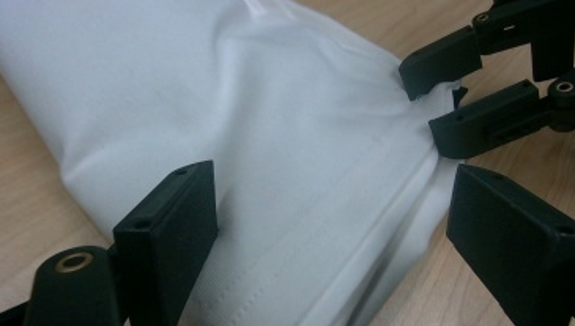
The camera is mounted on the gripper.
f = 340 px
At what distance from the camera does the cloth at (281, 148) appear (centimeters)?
12.3 cm
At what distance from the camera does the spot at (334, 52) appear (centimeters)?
19.2 cm
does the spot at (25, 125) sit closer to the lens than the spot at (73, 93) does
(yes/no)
No
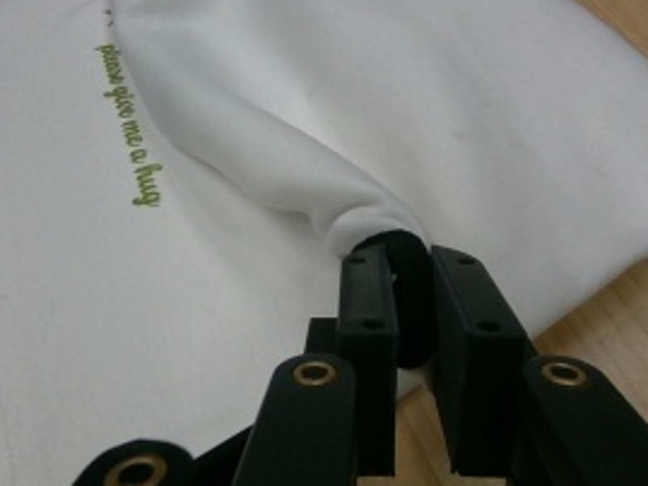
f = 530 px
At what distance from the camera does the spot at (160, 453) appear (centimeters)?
5.8 cm
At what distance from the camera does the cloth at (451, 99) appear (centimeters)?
16.0 cm
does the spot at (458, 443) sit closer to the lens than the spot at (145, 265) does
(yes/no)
Yes
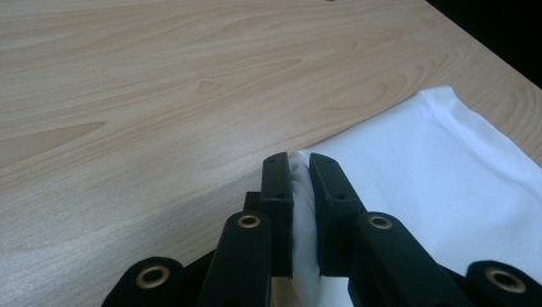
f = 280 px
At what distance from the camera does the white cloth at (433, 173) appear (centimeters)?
21.2 cm
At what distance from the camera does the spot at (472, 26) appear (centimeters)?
51.8 cm
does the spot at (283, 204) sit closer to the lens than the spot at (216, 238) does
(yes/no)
Yes
